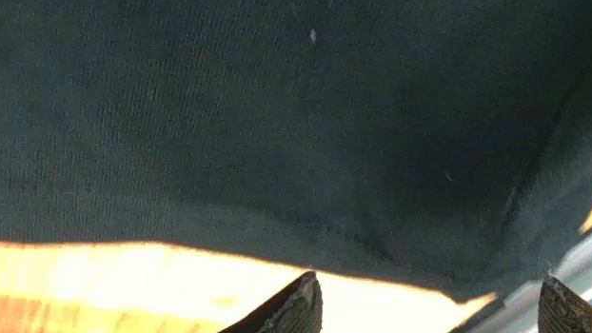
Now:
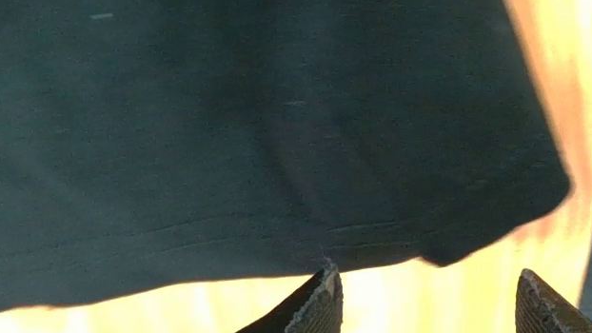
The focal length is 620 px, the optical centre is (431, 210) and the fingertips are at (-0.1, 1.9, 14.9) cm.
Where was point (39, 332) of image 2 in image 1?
out of view
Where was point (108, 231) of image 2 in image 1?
[121, 187]
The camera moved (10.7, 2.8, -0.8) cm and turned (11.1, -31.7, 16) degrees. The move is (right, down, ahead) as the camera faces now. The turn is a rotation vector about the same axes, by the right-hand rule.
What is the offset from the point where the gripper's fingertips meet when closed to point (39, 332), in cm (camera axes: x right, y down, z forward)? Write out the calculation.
Same point in image 1: out of view, so can't triangulate
Depth ≈ 20.1 cm
Right of the camera = (x − centre x) × depth / focal length = (39 − 431) × 20.1 / 620 = -12.7 cm
Down from the camera = (y − centre y) × depth / focal length = (332 − 210) × 20.1 / 620 = 4.0 cm
From the fingertips = (right, down, depth) − fingertips = (-12.7, 4.0, 20.1) − (-0.1, 1.9, 14.9) = (-12.6, 2.1, 5.2) cm
Between the fingers? no
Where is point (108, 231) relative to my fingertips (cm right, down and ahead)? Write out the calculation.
Same point in image 1: (121, 187)
Lens distortion: small
Corrected for the turn = (121, 187) rotated by (-11.1, 31.7, -16) degrees = (503, 339)
Disparity in x = 503 − 108 = 395 px
Pixels from centre = 503 − 431 = 72 px
Depth = (focal length × move right − pixels from centre × move ahead) / disparity = (620 × 10.7 − 72 × (-0.8)) / 395 = (6634 − (-57.6)) / 395 = 6691.6 / 395 = 16.9 cm
Right of the camera = (x − centre x) × depth / focal length = (108 − 431) × 16.9 / 620 = -8.8 cm
Down from the camera = (y − centre y) × depth / focal length = (231 − 210) × 16.9 / 620 = 0.6 cm
From the fingertips = (right, down, depth) − fingertips = (-8.8, 0.6, 16.9) − (-0.1, 1.9, 14.9) = (-8.7, -1.3, 2.0) cm
Between the fingers? no
